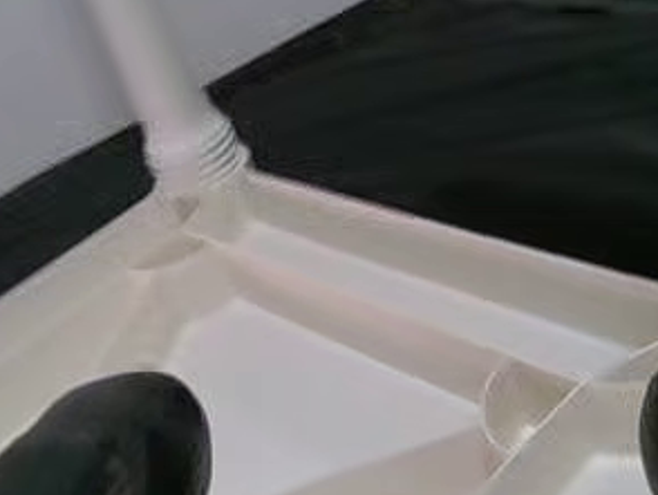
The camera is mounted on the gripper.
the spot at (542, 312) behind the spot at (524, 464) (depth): 0.066 meters
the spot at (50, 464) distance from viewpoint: 0.072 meters
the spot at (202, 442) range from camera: 0.100 meters
